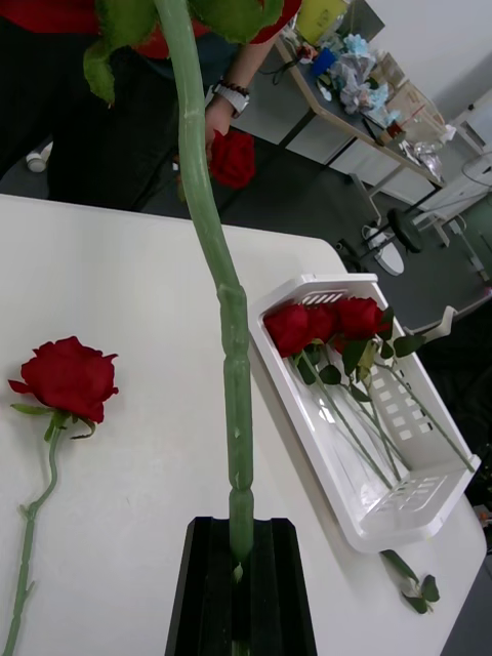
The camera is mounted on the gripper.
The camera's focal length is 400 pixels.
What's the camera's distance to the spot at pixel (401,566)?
0.582 m.
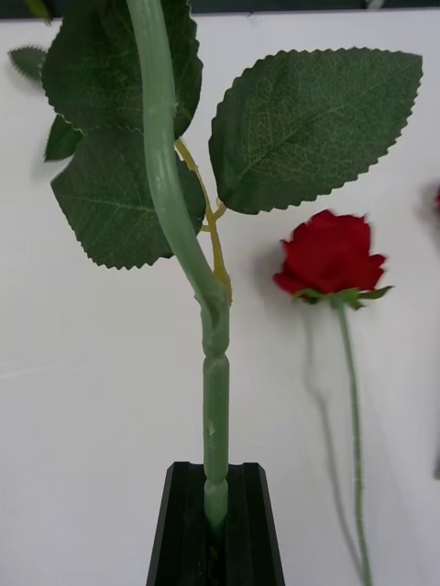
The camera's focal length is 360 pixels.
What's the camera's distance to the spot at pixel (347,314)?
0.336 m.
